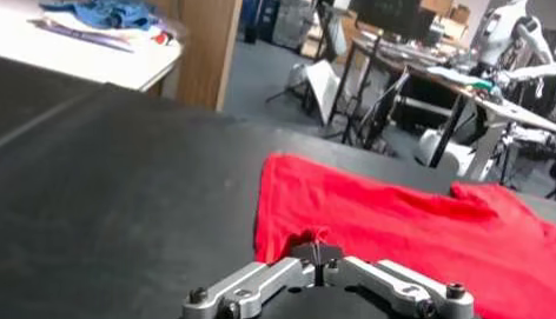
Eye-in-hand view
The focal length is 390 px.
<question>Say the depth of the spot at <472, 212>.</question>
<answer>55.7 cm</answer>
<question>I'd like the distance from the camera to the spot at <344, 51>.</question>
<answer>393.7 cm</answer>
<question>I want to know how far the spot at <394, 259> is from the camera.</question>
<answer>41.1 cm</answer>
